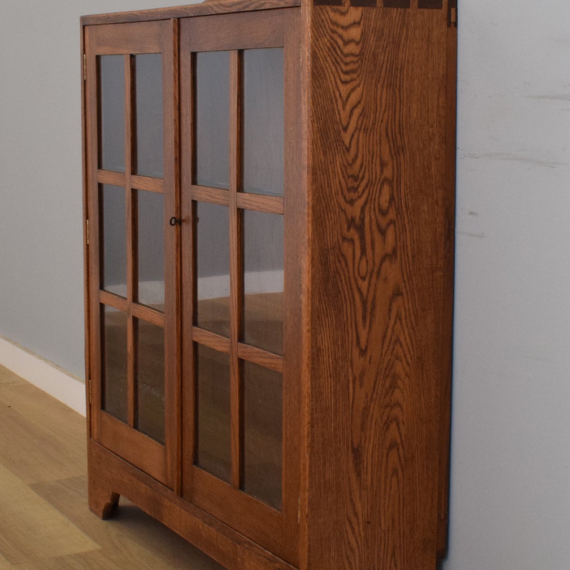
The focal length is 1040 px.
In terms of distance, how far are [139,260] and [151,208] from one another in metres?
0.14

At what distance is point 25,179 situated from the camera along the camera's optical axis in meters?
3.92

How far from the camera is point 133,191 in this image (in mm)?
2309

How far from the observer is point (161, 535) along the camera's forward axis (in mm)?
2492

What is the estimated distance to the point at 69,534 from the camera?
8.22 feet

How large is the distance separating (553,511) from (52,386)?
2.33 m

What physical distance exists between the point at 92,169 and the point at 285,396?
885 millimetres

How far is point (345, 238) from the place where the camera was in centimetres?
179

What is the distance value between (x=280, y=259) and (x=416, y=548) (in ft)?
2.01

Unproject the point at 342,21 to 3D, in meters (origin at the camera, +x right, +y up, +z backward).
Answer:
(0.10, 0.44, -1.74)

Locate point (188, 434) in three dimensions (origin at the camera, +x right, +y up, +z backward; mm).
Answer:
(-202, -313, -2178)

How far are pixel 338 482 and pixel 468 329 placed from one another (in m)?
0.37

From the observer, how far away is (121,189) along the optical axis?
2365 mm

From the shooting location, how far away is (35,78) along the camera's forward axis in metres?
3.76

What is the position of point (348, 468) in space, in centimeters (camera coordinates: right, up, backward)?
(11, -33, -185)

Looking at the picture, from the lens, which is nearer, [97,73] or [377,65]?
[377,65]

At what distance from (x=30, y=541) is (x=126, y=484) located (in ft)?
0.86

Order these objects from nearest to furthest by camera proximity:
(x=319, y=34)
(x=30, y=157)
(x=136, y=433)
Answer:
(x=319, y=34)
(x=136, y=433)
(x=30, y=157)

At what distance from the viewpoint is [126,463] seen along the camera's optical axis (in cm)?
244

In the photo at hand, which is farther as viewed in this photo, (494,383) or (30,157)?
(30,157)

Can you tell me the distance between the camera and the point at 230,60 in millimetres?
1933

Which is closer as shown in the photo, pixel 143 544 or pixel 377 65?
pixel 377 65

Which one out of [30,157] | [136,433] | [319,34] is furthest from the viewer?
[30,157]
